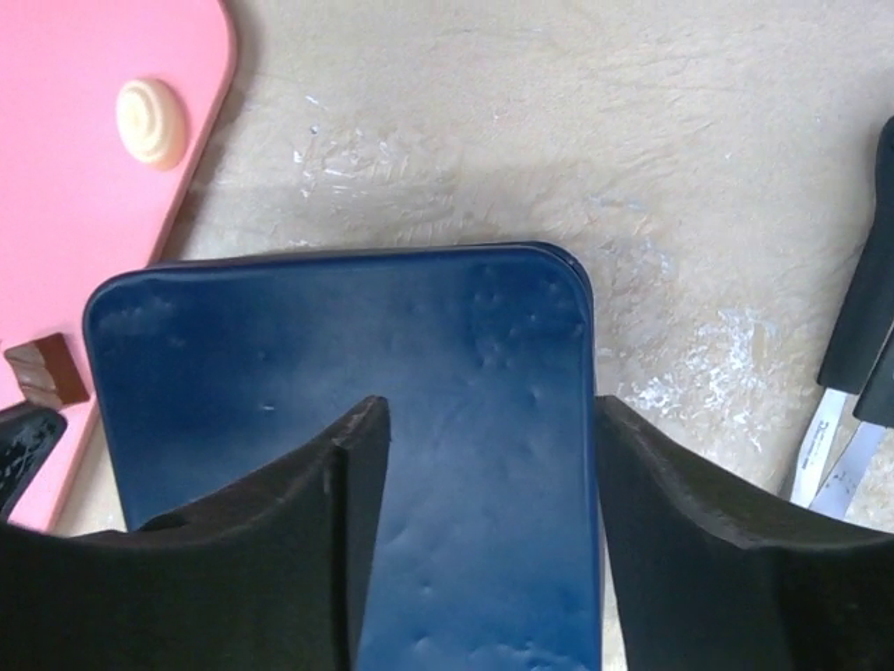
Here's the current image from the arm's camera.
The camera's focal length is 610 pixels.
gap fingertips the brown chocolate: 24.6 cm.
